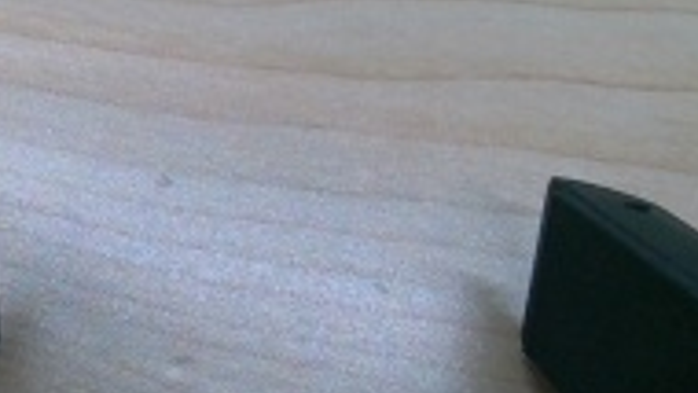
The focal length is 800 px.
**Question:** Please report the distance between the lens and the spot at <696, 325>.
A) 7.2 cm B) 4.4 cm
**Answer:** A)

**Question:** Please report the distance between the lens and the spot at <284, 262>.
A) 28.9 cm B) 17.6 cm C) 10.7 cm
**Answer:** C)

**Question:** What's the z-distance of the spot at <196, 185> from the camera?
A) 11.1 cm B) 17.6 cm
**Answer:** A)

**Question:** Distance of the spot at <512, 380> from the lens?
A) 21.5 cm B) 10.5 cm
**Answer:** B)

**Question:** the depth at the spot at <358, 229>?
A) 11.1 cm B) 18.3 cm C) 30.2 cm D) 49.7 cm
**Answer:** A)

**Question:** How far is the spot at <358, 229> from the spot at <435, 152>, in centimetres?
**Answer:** 1.8 cm

